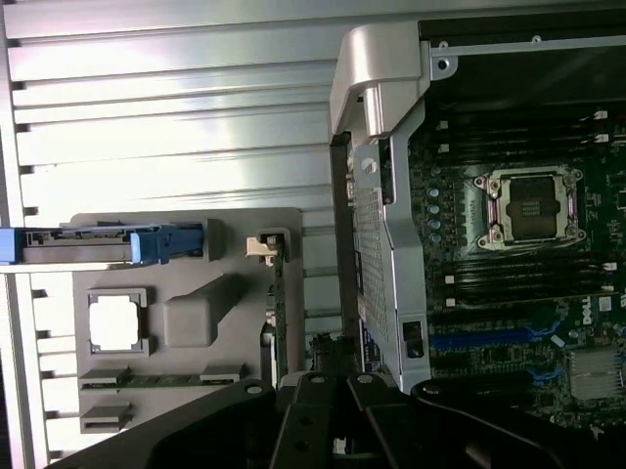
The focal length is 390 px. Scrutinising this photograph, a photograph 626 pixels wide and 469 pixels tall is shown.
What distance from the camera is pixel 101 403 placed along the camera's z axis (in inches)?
14.37

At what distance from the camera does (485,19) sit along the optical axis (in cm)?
19.9

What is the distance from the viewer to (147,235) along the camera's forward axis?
0.21 meters

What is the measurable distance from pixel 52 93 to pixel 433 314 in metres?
0.42

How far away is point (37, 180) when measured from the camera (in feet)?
1.21

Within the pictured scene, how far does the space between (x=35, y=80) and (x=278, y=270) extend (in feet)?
1.00

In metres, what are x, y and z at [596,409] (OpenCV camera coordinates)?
(0.269, 0.162, 0.361)

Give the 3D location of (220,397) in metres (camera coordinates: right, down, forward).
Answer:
(-0.023, 0.040, 0.097)

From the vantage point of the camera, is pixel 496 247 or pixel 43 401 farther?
pixel 43 401

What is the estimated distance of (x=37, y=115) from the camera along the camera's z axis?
14.43 inches

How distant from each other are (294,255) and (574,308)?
10.52 inches

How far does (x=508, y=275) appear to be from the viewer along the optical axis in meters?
0.35

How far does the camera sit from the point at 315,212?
1.213 ft

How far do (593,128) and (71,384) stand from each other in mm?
546

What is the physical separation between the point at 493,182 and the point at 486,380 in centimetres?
18.5

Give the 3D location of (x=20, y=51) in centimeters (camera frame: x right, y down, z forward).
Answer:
(-27.9, -18.0, 36.5)

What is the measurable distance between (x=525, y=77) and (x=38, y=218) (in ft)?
1.44

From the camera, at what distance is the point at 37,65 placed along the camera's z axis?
36.5cm

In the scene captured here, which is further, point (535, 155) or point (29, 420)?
point (29, 420)

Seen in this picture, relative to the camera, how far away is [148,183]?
369 millimetres
